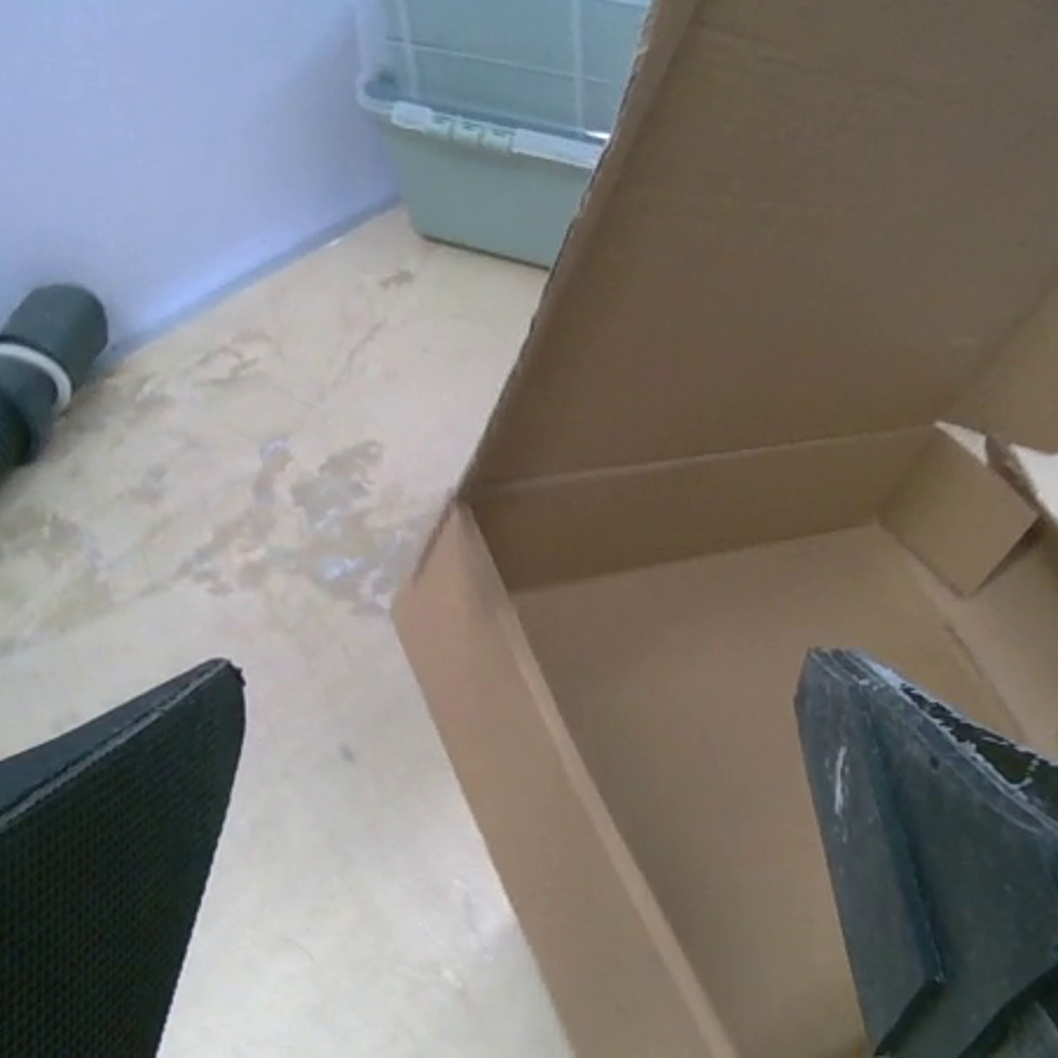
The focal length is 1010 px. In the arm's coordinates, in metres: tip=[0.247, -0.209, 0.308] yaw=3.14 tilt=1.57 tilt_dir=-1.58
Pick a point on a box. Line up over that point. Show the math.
Box: pixel (963, 162)
Going straight down, the gripper lands at: (595, 963)
Offset right in the picture ≈ 0.115 m
Offset up in the picture ≈ 0.182 m
Picture right, in the arm's axes = (cos(yaw), sin(yaw)) = (cos(3.14), sin(3.14)) = (-1.000, 0.002)
Picture up, in the arm's axes = (-sin(yaw), cos(yaw)) = (-0.002, -1.000)
Move = offset right × picture right + offset up × picture up = 0.115 × (-1.000, 0.002) + 0.182 × (-0.002, -1.000) = (-0.115, -0.182) m
Goal = tip + move = (0.247, -0.209) + (-0.115, -0.182) = (0.132, -0.391) m
Distance to move = √((-0.115)² + (-0.182)²) = 0.215 m
Lined up already (within 0.02 m)? 0.215 ≥ 0.02, so no
